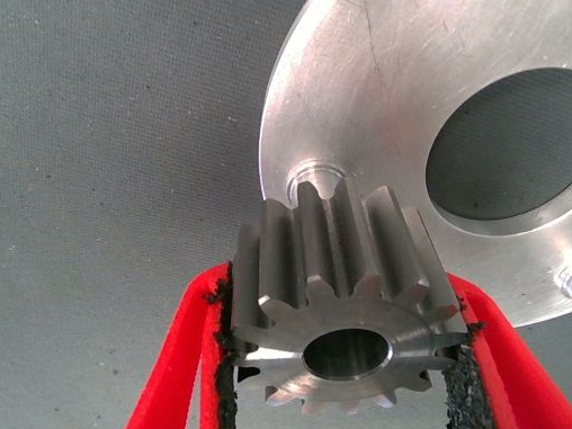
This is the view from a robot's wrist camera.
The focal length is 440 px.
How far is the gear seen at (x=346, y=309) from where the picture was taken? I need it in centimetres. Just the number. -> 7.1
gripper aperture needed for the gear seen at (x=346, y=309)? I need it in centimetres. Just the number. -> 3.7
